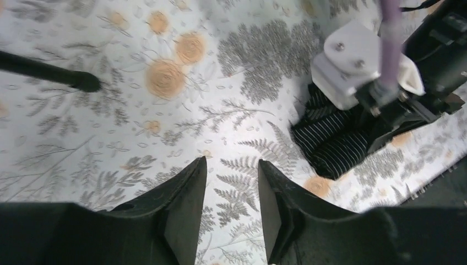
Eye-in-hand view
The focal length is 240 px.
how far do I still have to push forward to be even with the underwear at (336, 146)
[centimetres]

8.9

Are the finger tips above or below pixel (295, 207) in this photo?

Above

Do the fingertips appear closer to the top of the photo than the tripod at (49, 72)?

No

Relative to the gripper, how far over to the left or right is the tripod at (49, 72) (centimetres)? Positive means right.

-14.0

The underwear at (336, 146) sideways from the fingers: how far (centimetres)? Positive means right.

+12.3

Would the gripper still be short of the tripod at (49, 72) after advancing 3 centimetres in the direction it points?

Yes

